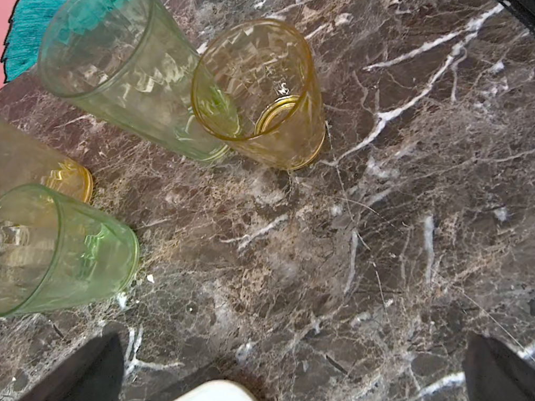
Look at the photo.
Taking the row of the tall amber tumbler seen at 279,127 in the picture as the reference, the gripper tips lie below it.
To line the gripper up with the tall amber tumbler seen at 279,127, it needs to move 0.4 centimeters left.
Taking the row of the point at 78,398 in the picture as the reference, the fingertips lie above it.
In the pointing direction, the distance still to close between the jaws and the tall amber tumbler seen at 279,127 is 13.3 centimeters.
